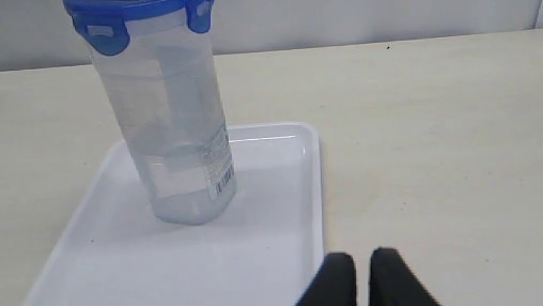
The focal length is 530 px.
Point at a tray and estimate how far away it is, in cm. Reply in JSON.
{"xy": [134, 289], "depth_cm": 36.8}
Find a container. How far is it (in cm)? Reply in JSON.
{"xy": [141, 18], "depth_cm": 30.5}
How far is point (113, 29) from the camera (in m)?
0.306
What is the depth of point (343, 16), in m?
0.691
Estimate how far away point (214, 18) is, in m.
0.680
